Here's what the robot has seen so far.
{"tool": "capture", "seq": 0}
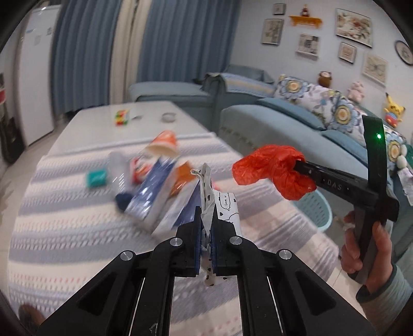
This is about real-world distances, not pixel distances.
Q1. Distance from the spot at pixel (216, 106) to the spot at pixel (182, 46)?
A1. 133.5 centimeters

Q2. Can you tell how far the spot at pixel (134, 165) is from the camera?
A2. 32.0 centimeters

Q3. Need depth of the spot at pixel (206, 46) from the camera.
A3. 188.4 centimeters

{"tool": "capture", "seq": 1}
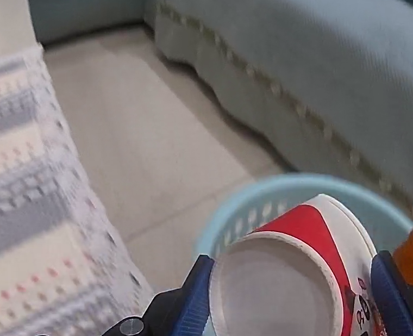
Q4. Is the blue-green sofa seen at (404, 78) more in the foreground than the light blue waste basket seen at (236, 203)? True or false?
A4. false

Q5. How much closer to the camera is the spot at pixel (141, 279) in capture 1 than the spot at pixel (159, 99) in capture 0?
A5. 94.2 centimeters

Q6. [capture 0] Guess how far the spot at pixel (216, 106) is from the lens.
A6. 137.9 centimeters

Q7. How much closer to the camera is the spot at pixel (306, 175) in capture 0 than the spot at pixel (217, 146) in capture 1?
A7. 67.2 centimeters

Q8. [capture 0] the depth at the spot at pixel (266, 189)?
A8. 39.5 centimeters

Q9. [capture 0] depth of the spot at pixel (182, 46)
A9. 175.2 centimeters

